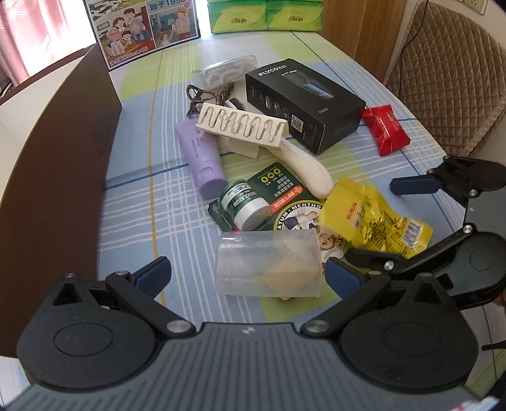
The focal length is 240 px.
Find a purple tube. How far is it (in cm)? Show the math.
Pixel: (199, 146)
Opposite edges: (188, 163), (218, 153)
Apparent span = sqrt((218 - 188)^2 + (163 - 153)^2) = 32 px
True span ≈ 3.0 cm
Distance from the camera = focal length * true span / apparent span = 240 * 3.0 / 32 = 22.5 cm
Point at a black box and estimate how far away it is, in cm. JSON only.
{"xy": [320, 112], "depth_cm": 21.3}
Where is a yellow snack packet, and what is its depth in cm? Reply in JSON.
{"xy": [355, 211], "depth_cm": 18.2}
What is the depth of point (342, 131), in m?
0.236
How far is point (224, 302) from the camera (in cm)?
16.8
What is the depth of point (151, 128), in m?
0.273
